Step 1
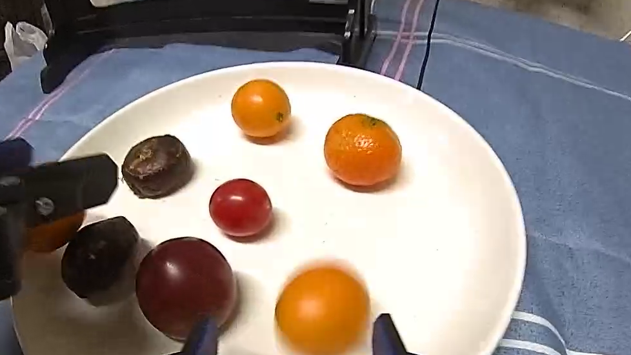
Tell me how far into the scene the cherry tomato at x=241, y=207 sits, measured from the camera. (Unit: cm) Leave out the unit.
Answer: 18.7
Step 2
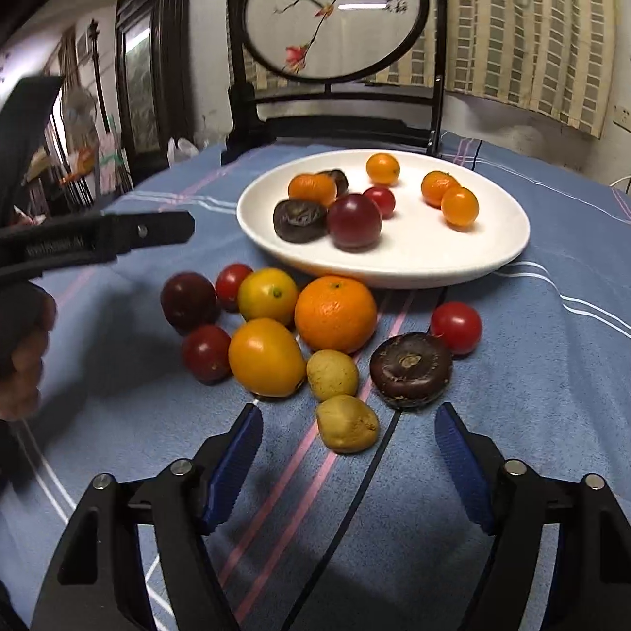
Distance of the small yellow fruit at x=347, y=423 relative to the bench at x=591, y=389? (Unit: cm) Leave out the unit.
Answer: 16.0
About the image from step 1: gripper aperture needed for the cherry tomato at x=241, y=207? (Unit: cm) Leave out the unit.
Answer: 3.0
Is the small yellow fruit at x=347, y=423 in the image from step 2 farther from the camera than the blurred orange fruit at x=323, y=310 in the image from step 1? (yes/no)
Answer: no
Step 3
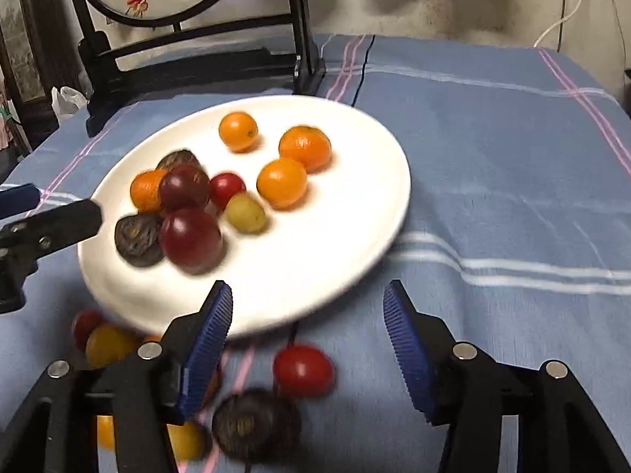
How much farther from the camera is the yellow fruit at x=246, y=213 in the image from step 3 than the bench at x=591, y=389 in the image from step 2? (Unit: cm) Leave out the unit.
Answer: 7.5
